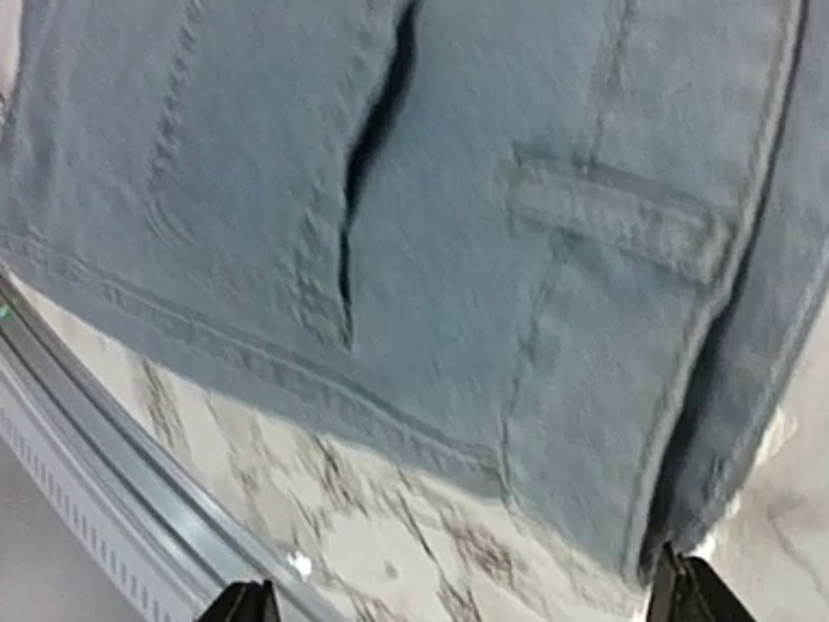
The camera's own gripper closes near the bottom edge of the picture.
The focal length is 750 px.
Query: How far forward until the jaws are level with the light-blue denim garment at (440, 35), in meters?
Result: 0.135
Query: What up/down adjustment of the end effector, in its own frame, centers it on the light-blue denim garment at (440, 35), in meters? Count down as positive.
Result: -0.051
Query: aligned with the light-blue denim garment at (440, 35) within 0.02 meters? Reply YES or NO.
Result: NO
